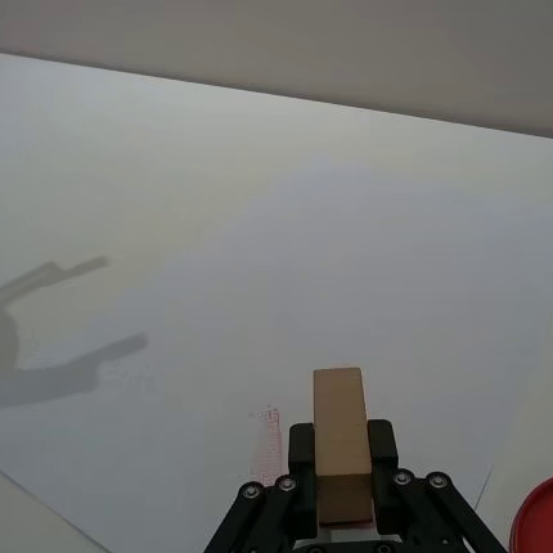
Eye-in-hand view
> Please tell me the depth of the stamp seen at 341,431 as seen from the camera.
Estimated at 16.9 centimetres.
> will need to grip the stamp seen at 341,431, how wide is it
About 1.8 centimetres.
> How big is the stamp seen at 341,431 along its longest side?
Somewhere around 5.4 centimetres.
